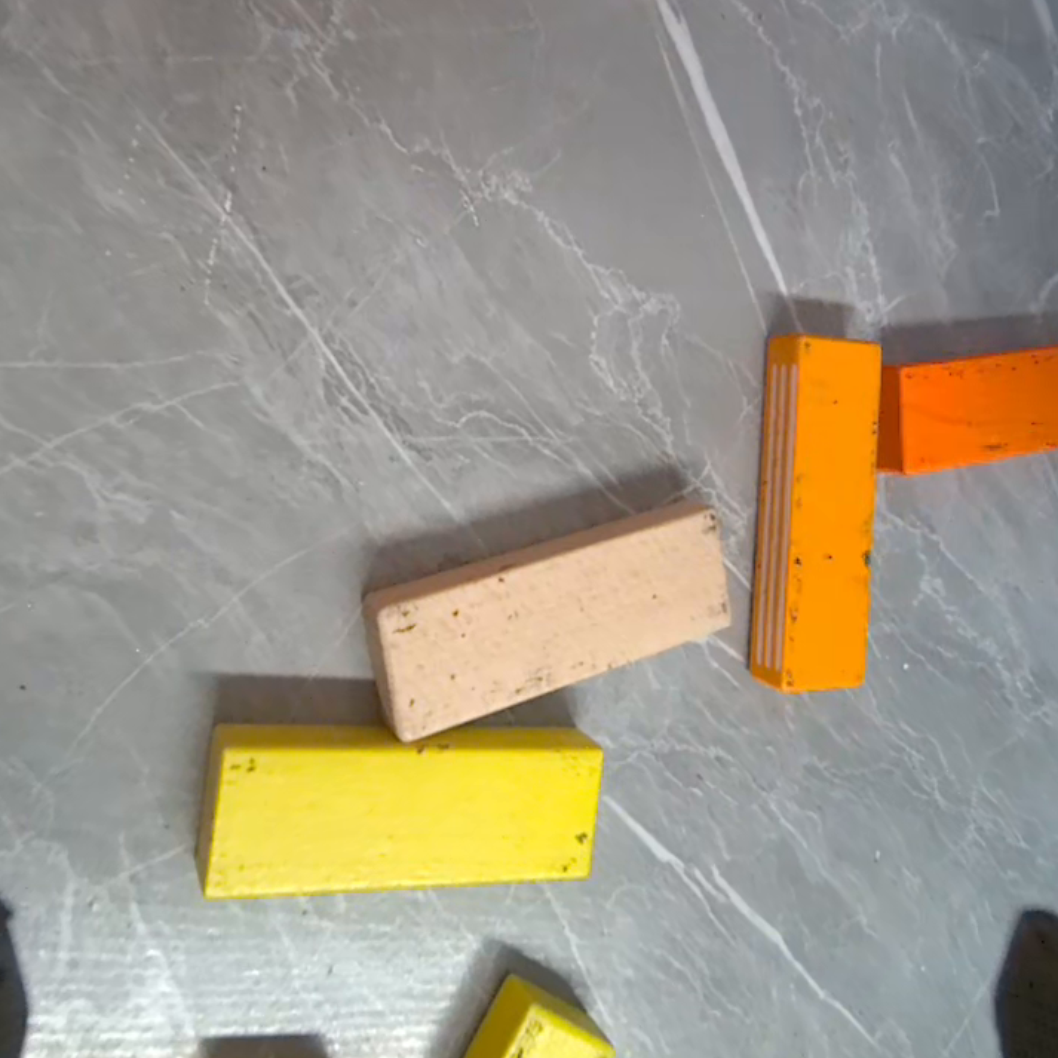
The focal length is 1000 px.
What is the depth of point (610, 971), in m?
0.26
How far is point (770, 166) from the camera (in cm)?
26.8
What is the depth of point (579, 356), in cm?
24.8
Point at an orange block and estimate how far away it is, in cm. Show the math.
Pixel: (822, 374)
Endpoints: (759, 512), (873, 518)
Span in the image = √((873 − 759)² + (518 − 512)²) = 114 px
Actual span ≈ 3.1 cm
Depth = focal length × actual span / span in the image = 1000 × 3.1 / 114 = 27.2 cm
